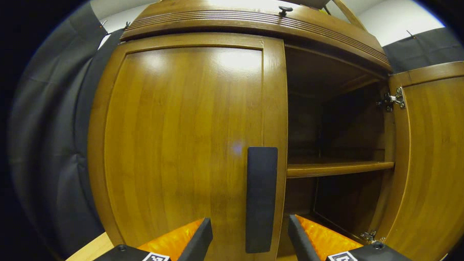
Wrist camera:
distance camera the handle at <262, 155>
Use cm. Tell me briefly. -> From the lens, the handle at <262, 155> is about 16.9 cm away.
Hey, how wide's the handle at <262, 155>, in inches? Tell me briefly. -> The real width of the handle at <262, 155> is roughly 1.2 in.
